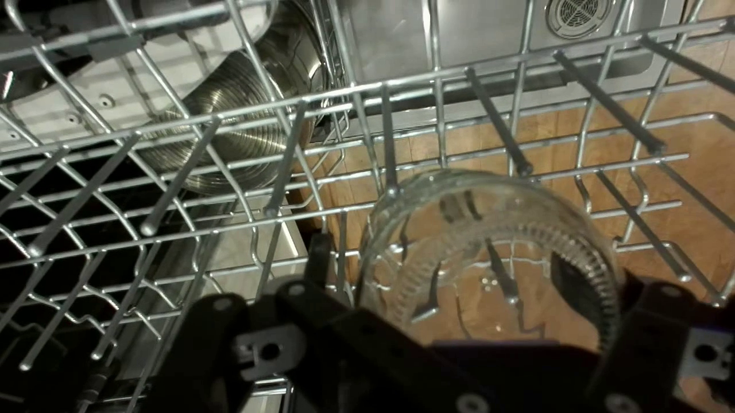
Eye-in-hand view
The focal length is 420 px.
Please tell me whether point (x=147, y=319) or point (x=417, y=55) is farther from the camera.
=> point (x=417, y=55)
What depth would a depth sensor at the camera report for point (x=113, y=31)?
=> 7.0 inches
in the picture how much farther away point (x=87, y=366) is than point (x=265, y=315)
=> 9.2 inches
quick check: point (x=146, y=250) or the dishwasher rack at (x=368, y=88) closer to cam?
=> the dishwasher rack at (x=368, y=88)
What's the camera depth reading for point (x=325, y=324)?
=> 3.7 inches
